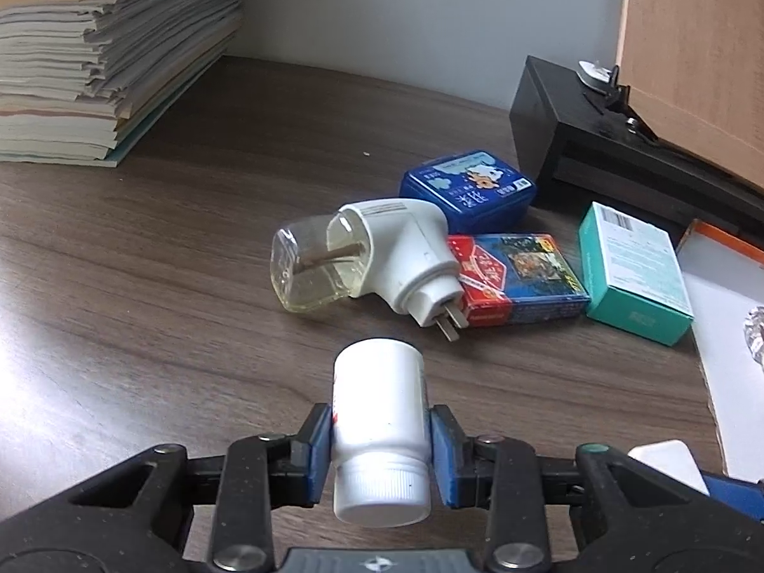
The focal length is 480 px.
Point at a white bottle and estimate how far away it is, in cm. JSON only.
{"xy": [379, 427], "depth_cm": 13.1}
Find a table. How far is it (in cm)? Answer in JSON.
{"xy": [67, 319], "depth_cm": 20.9}
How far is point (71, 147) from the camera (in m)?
0.289
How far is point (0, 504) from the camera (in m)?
0.139
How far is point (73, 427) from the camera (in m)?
0.173
